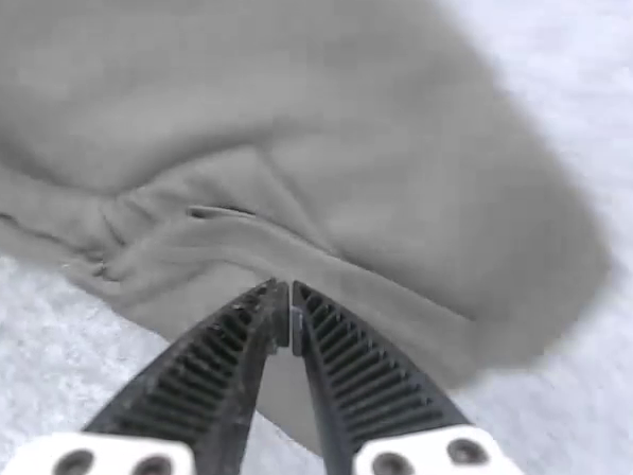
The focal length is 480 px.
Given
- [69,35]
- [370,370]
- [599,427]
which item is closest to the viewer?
[370,370]

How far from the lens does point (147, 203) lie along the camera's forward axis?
155 millimetres

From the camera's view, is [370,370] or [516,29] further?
[516,29]

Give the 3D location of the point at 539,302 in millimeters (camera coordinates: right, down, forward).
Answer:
(85, 25, 186)

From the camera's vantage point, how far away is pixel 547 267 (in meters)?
0.18

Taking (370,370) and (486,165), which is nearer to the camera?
(370,370)

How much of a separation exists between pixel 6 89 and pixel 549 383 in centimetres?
22.7

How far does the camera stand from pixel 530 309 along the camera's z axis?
186 millimetres

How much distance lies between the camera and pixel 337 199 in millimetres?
162

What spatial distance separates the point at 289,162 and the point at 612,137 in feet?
0.38

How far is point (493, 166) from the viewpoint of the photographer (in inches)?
6.56

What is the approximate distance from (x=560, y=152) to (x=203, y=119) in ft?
0.41

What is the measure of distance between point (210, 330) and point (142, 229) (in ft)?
0.21

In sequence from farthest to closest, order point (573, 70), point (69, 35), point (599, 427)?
point (599, 427), point (573, 70), point (69, 35)

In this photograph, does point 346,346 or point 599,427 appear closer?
point 346,346

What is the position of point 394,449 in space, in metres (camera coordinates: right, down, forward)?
(0.012, 0.032, 0.075)

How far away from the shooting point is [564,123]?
0.549ft

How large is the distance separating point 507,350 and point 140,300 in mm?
139

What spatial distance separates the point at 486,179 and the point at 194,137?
3.89 inches

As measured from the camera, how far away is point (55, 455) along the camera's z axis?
0.233 feet

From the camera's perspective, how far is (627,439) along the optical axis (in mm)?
222

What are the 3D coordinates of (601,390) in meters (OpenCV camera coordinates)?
(0.124, 0.067, 0.211)

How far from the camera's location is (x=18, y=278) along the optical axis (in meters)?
0.16
